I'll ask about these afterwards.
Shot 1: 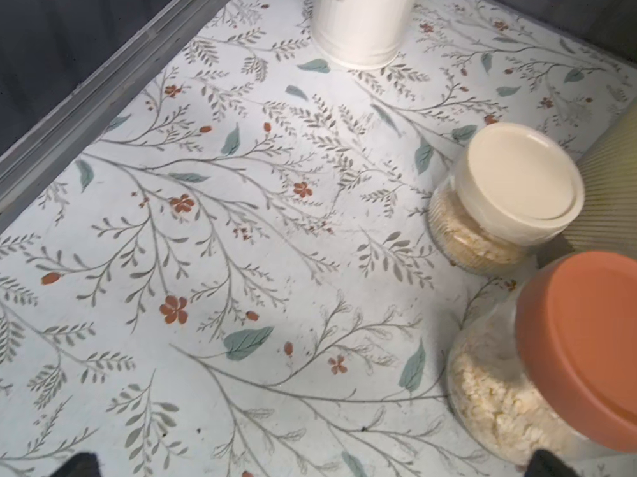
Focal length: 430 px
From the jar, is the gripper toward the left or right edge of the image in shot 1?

left

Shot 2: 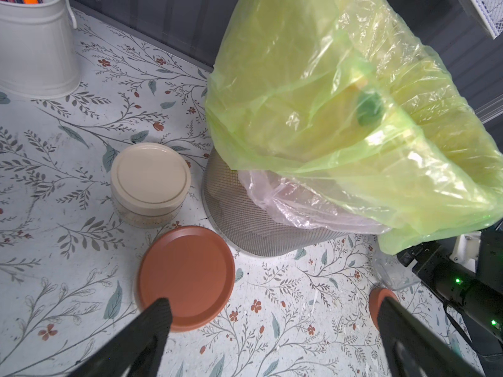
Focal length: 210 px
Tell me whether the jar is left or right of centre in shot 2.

left

